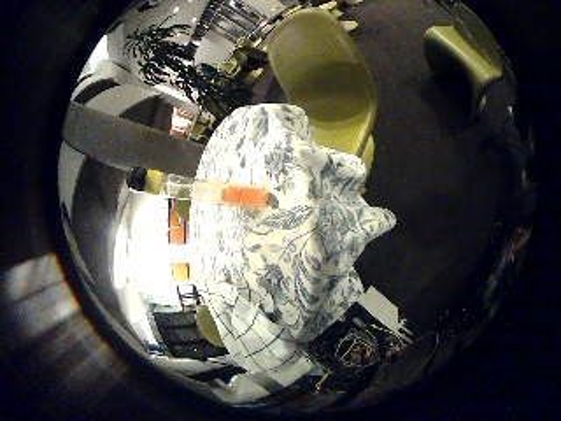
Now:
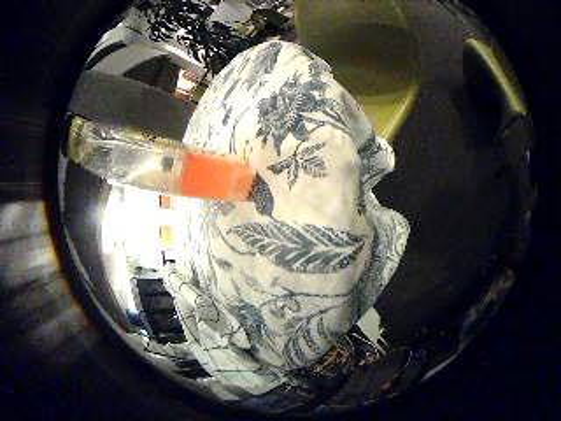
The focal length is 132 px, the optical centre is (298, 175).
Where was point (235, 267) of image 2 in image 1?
[262, 245]
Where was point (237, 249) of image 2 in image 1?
[263, 233]
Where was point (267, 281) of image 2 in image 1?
[280, 241]
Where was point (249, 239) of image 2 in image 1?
[270, 223]
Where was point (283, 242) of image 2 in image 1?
[284, 218]
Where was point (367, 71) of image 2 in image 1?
[335, 101]
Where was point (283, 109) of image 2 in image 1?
[277, 160]
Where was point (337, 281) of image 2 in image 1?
[306, 226]
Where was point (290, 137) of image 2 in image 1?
[282, 174]
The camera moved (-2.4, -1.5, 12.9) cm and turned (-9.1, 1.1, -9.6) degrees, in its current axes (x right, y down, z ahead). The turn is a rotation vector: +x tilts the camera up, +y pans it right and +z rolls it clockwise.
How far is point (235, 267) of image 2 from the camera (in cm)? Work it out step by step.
Match in image 1: (262, 245)
Lens distortion: too large to triangulate
Depth by eye ≈ 10.9 cm
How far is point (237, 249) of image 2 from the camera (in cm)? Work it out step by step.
Match in image 1: (263, 233)
Lens distortion: too large to triangulate
Depth by eye ≈ 11.0 cm
